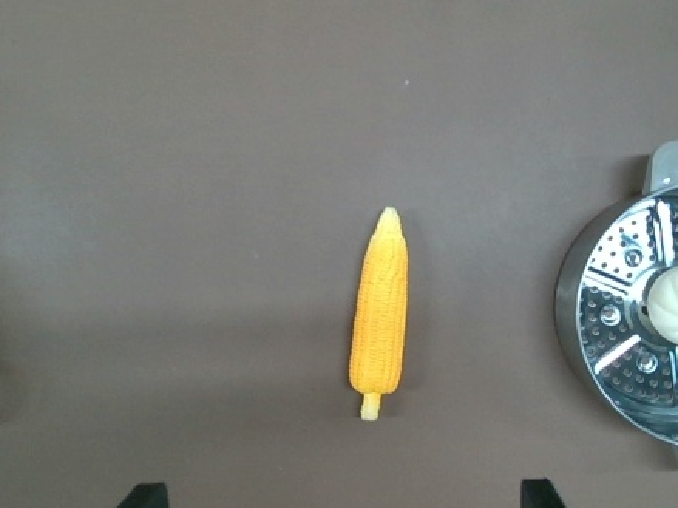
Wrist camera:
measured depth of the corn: 566 mm
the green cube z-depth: not visible
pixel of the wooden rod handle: no wooden rod handle visible
